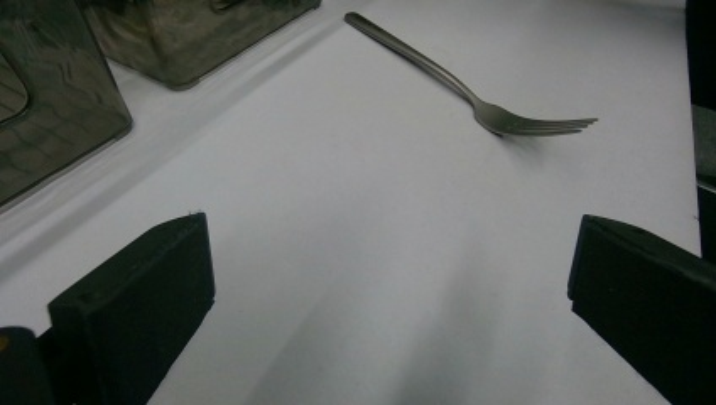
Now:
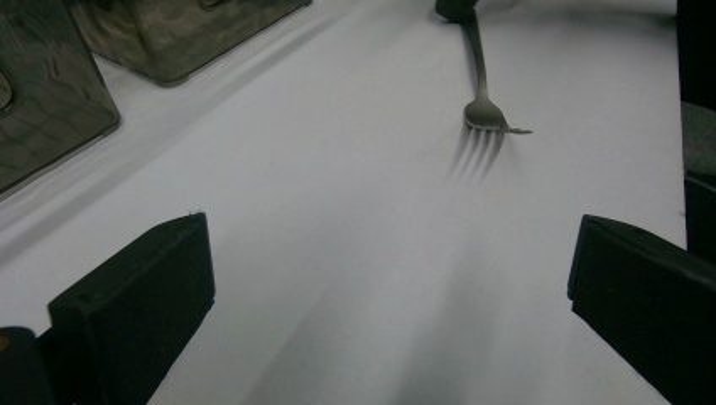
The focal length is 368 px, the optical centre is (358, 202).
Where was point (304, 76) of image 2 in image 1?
[314, 79]
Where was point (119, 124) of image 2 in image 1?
[131, 127]
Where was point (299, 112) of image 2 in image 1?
[310, 115]
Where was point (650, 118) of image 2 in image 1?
[661, 121]
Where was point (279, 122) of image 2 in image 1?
[290, 125]
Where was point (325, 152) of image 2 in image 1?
[336, 156]
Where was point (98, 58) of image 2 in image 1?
[111, 62]
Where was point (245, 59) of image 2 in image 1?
[255, 63]
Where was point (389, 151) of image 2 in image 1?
[400, 154]
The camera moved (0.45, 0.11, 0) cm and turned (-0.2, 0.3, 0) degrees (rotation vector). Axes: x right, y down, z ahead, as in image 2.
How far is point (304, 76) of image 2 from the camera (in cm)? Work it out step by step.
Match in image 1: (314, 79)
Lens distortion: small
Without the rotation = (314, 79) rotated by (0.2, -0.3, 0) degrees = (312, 77)
Shift in x = 312 - 304 = 8 px, too small to triangulate
Depth ≈ 22.7 cm
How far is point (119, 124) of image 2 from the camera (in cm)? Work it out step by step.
Match in image 1: (131, 127)
Lens distortion: small
Without the rotation = (131, 127) rotated by (0.2, -0.3, 0) degrees = (128, 125)
Shift in x = 128 - 119 = 9 px, too small to triangulate
Depth ≈ 18.7 cm
